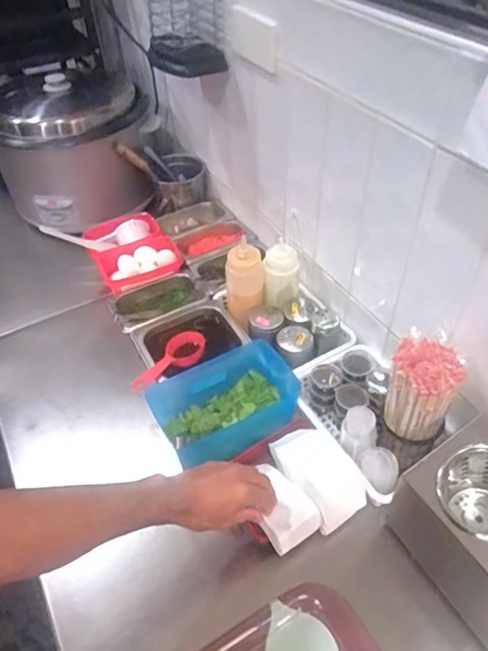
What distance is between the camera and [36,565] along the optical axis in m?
0.454

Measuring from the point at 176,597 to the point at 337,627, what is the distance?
0.214 meters

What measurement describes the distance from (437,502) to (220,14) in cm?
85.4

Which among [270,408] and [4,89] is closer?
[270,408]

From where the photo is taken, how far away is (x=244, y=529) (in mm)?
722

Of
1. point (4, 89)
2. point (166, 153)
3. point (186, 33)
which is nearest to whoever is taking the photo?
point (186, 33)

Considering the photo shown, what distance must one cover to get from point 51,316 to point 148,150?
0.453m

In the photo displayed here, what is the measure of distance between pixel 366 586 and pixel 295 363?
349mm

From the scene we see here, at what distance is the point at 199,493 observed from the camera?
22.53 inches

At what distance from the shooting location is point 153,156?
1210 mm

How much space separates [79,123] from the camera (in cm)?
105.3

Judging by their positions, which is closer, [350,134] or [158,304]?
[350,134]

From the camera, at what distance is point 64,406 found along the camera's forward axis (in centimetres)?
85.7

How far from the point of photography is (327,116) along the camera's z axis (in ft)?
2.452

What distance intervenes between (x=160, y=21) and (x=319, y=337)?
0.677 meters

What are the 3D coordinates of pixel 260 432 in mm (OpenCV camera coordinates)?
(25, 164, 765)

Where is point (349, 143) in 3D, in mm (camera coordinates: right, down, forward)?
(155, -268, 737)

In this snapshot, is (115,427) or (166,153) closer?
(115,427)

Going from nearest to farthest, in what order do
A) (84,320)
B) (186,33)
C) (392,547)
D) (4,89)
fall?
(392,547) → (186,33) → (84,320) → (4,89)

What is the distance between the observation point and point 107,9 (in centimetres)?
126.4

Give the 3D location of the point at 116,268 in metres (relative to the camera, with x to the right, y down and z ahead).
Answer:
(-0.273, -0.122, 1.071)

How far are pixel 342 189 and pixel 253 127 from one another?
28.4cm

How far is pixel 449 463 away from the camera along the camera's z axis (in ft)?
2.023
